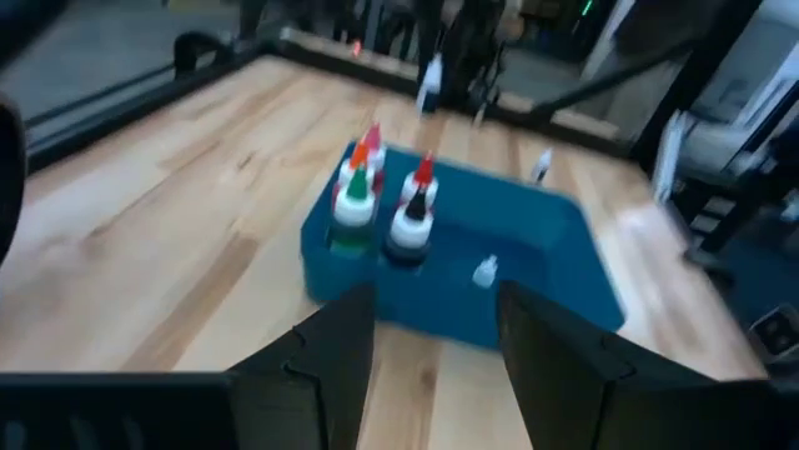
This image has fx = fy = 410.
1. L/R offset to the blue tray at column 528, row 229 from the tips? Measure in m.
Seen from the wrist camera, the blue tray at column 528, row 229 is offset from the fingertips by 0.133 m to the right.
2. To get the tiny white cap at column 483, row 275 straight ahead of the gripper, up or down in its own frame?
In the end effector's frame, the vertical direction toward the tiny white cap at column 483, row 275 is down.
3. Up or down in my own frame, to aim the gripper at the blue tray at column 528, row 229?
In the end effector's frame, pointing straight at the blue tray at column 528, row 229 requires the gripper to move down.
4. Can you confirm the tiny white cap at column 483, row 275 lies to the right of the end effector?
yes
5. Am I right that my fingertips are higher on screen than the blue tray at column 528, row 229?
No.
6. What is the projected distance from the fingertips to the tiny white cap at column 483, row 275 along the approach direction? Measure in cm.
Along the gripper's pointing direction, the tiny white cap at column 483, row 275 lies ahead of the fingertips by 22.0 cm.
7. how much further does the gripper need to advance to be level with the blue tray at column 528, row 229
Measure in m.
The blue tray at column 528, row 229 lies ahead of the gripper tips, along the gripper axis, by 0.340 m.
